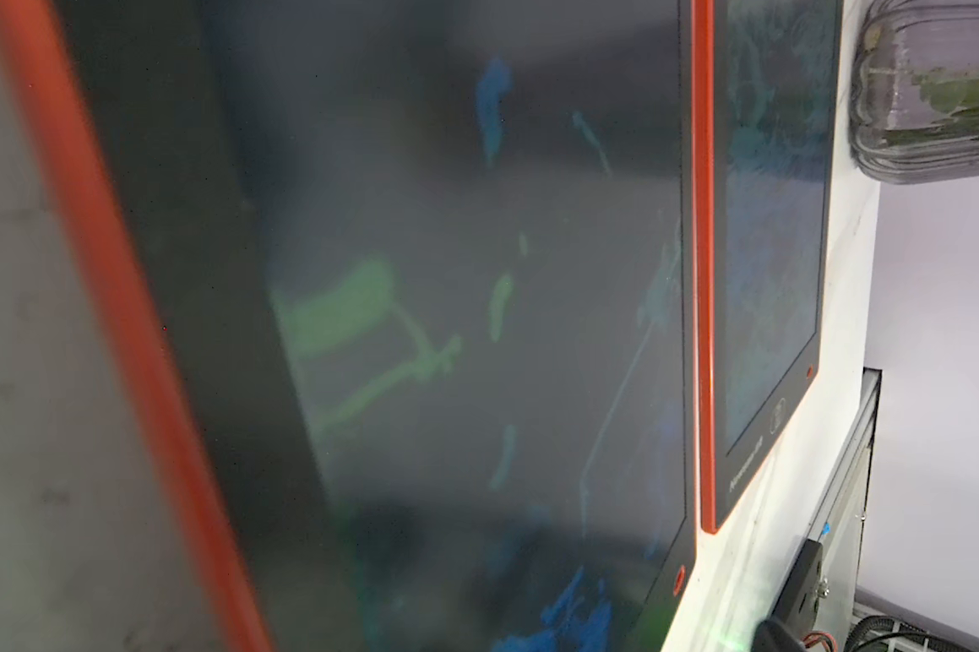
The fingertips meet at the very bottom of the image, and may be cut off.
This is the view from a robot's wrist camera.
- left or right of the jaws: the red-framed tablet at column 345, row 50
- left
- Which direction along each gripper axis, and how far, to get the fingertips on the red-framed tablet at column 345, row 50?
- 2.7 cm left, 8.5 cm up and 1.3 cm forward
